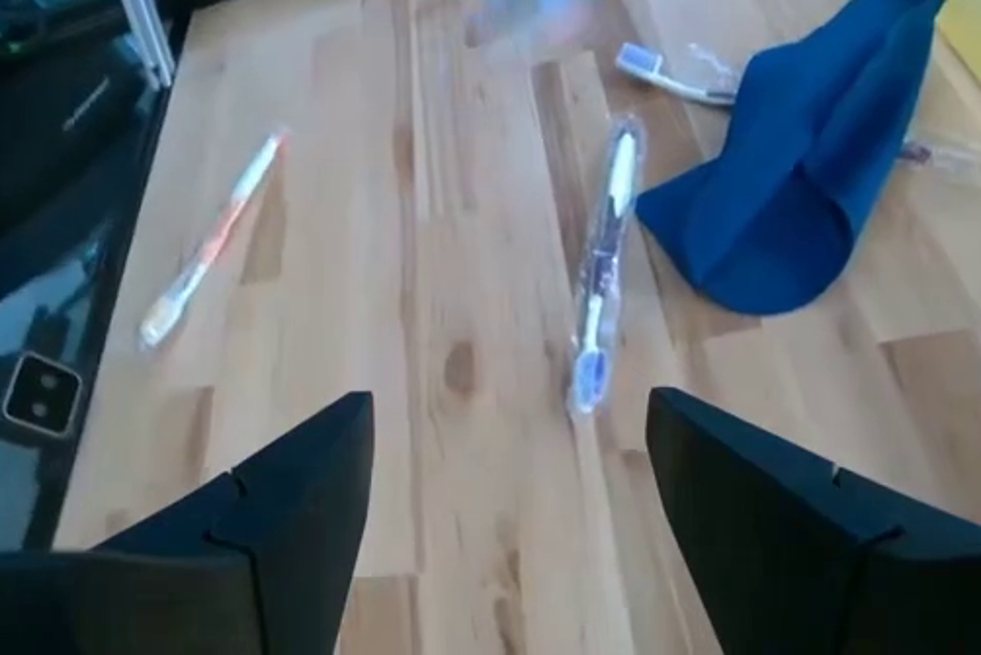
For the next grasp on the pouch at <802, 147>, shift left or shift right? right
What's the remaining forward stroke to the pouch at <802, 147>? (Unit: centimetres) 23.1
